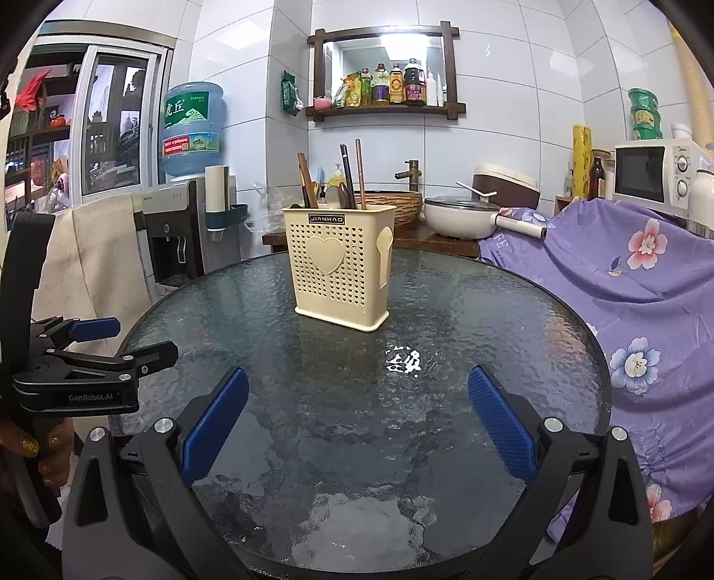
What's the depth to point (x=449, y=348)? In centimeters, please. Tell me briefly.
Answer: Roughly 31.5 centimeters from the viewpoint.
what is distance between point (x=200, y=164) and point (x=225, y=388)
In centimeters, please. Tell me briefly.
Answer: It's about 107.7 centimeters.
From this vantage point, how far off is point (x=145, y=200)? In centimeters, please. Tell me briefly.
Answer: Roughly 82.3 centimeters.
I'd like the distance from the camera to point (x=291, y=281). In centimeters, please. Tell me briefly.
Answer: About 54.0 centimeters.
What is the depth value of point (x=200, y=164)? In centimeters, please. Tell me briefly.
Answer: Around 85.9 centimeters.
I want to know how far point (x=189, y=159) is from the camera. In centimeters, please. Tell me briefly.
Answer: Point (x=189, y=159) sits about 81.2 centimeters away.
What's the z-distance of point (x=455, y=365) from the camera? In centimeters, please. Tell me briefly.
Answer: Point (x=455, y=365) sits about 28.3 centimeters away.
